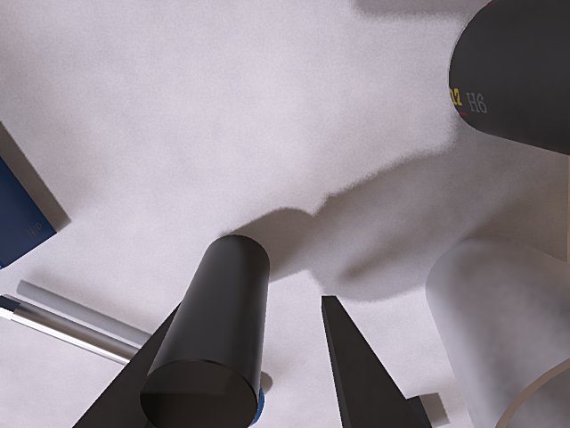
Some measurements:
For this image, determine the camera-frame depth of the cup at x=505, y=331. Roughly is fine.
It's about 4 inches away.
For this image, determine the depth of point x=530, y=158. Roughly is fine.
It's about 6 inches away.
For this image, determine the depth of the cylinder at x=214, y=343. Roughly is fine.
It's about 4 inches away.
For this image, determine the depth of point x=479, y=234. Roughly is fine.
It's about 6 inches away.
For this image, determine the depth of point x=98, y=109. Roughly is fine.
It's about 6 inches away.
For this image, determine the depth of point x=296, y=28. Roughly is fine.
It's about 5 inches away.
